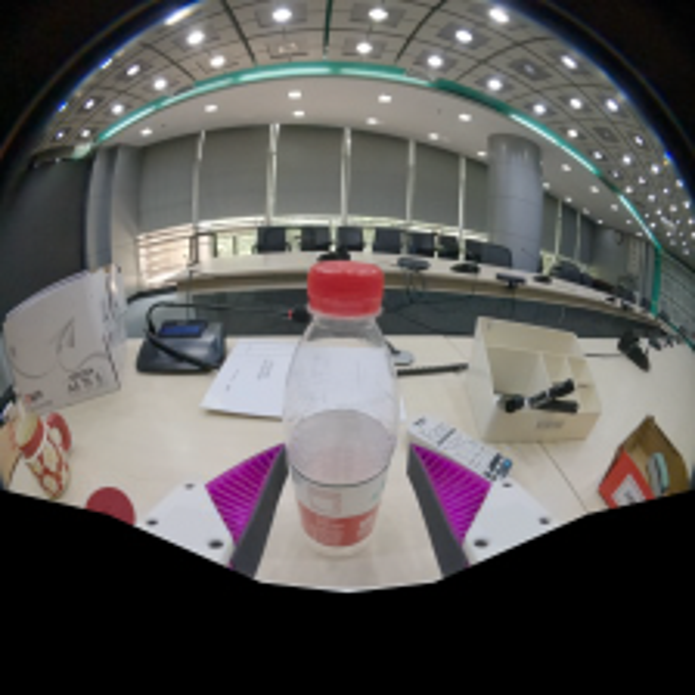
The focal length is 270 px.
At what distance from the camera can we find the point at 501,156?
9.794ft

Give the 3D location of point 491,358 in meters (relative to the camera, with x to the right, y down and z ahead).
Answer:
(0.220, 0.019, 0.377)

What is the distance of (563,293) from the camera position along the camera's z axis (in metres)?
1.676

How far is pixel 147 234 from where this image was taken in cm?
361.0

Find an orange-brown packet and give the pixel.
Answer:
(646, 466)

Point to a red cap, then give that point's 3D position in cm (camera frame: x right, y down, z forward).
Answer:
(345, 296), at (-0.1, -2.0, 10.6)

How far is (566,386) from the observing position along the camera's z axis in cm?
25.0

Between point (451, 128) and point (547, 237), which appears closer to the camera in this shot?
point (451, 128)

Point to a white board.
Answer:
[63,327]

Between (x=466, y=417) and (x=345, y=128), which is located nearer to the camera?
(x=466, y=417)

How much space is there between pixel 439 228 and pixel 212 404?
19.665 ft

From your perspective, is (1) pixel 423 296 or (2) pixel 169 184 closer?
(1) pixel 423 296

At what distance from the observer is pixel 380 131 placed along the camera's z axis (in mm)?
4058

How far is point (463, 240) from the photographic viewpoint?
534.8 cm

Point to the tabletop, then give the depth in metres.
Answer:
(466, 398), 0.410 metres

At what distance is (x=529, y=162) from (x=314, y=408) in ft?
16.151

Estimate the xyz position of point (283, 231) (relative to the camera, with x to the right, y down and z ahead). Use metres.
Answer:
(-1.114, -1.961, 4.246)

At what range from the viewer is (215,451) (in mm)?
285

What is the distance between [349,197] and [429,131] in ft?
6.940

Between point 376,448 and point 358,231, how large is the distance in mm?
4982

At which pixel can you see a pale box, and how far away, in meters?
(535, 380), 0.351 meters

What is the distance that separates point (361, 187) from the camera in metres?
4.569
